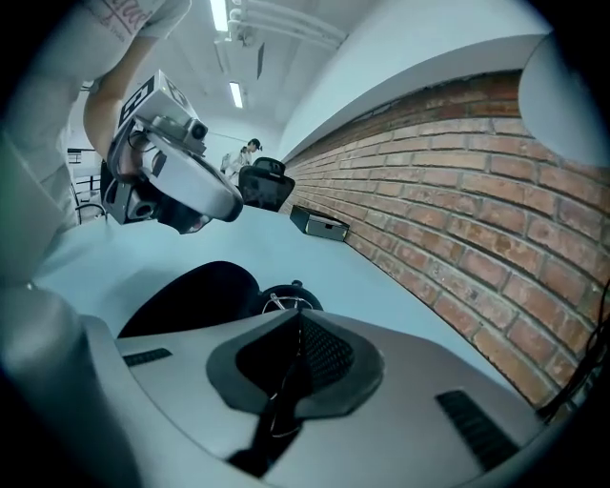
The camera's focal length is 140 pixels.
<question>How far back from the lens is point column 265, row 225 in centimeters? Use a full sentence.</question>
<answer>Measured from the camera, point column 265, row 225 is 53.7 centimeters away.</answer>
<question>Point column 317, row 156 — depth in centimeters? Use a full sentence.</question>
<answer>Relative to the camera, point column 317, row 156 sits at a depth of 116.3 centimeters.</answer>
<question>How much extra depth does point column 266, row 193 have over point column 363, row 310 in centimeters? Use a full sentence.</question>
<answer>How much farther point column 266, row 193 is than point column 363, row 310 from the camera: 96.7 centimeters.</answer>
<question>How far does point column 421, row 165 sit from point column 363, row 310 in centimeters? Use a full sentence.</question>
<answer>Measured in 3D, the distance from point column 363, row 310 to point column 421, row 165 is 45.5 centimeters.</answer>
